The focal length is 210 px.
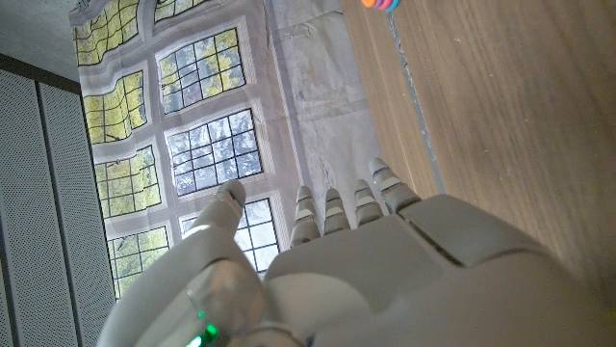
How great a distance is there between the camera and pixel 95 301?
1098 millimetres

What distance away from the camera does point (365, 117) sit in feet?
1.717

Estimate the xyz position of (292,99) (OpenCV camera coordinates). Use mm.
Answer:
(-29, -191, 560)

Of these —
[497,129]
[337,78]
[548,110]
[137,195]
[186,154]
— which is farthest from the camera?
[137,195]

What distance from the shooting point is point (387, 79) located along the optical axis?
34.3 cm

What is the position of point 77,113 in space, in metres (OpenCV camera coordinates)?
(-1.300, -0.349, 1.234)

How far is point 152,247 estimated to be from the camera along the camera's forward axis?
65.0cm

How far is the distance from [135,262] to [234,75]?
1.964 ft

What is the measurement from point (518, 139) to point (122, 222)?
89.2 centimetres

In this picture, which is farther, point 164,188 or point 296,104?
point 164,188

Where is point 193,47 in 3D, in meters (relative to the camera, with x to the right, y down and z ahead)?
(-0.321, -0.354, 0.629)

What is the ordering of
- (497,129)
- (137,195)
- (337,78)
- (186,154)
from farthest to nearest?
(137,195)
(186,154)
(337,78)
(497,129)

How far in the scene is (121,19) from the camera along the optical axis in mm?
713

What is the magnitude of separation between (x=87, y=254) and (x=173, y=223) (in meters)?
0.935

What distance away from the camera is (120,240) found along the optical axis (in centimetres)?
66.0

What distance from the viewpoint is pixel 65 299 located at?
1014mm

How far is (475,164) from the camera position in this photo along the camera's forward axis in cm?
18.1

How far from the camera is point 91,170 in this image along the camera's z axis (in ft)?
4.011

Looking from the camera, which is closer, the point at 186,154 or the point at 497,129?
the point at 497,129

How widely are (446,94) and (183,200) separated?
644mm

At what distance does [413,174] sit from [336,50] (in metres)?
0.375

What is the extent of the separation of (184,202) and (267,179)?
26.0cm

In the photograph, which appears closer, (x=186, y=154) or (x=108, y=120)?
(x=186, y=154)
